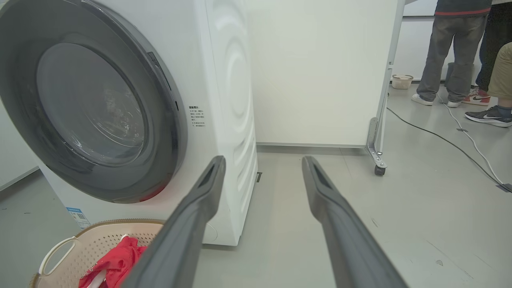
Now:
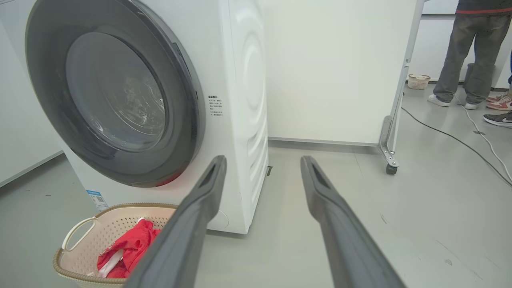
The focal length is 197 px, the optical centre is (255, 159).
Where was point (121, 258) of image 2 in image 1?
[103, 280]
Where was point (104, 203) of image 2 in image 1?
[85, 220]
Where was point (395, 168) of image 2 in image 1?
[383, 169]
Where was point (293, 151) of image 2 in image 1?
[282, 155]
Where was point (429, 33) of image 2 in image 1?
[410, 34]
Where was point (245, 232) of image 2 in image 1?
[235, 243]
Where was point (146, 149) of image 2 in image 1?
[126, 162]
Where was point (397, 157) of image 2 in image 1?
[384, 158]
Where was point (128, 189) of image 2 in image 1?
[110, 205]
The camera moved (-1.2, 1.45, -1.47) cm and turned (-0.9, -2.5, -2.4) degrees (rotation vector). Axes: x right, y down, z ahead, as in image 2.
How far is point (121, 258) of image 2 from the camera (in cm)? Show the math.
Same point in image 1: (103, 280)
Lens distortion: too large to triangulate
Depth by eye ≈ 50.7 cm
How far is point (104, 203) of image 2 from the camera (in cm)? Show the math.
Same point in image 1: (85, 220)
Lens distortion: small
Corrected for the turn = (85, 220) rotated by (0.9, 2.5, 2.4) degrees = (98, 208)
Disparity in x = 98 − 104 = -6 px, too small to triangulate
Depth by eye ≈ 66.0 cm
